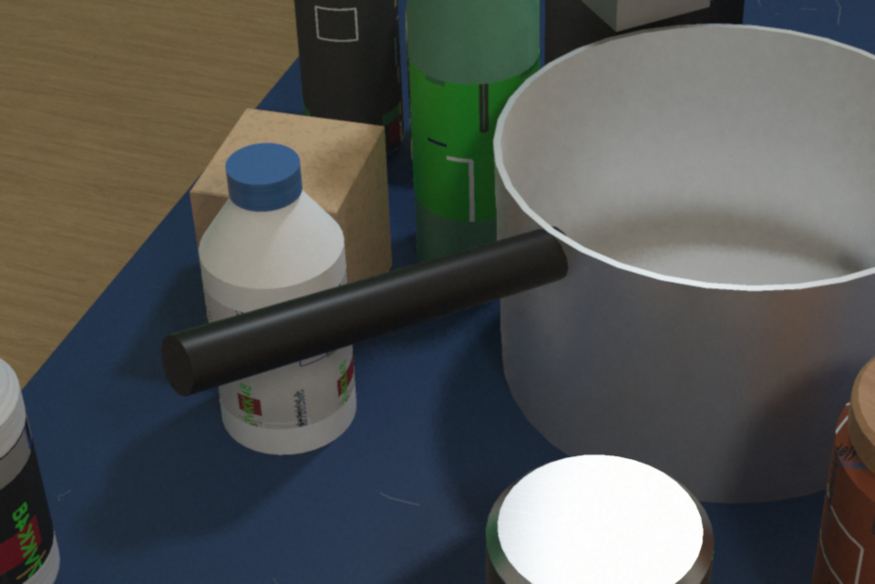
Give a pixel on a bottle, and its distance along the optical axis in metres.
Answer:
[271, 267], 0.690 metres

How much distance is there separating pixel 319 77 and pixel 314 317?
0.30 m

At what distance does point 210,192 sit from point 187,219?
12.9cm

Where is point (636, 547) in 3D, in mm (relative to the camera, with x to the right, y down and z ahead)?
(64, 81, 551)

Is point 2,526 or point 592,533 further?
point 2,526

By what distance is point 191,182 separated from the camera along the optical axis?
2.15 m

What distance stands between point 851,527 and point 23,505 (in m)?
0.31

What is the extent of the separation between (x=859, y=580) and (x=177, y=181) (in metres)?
1.65

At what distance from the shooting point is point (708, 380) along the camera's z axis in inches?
26.58

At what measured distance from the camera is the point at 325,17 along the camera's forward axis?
863 mm

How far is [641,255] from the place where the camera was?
0.85m

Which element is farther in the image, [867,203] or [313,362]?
[867,203]

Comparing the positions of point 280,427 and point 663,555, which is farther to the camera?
point 280,427

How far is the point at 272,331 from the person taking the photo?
0.60 meters

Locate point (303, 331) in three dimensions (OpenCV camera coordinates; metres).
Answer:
(-0.047, 0.014, 0.605)

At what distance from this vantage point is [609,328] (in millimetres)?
679

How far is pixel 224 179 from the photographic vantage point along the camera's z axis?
76.9cm

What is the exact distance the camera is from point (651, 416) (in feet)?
2.28
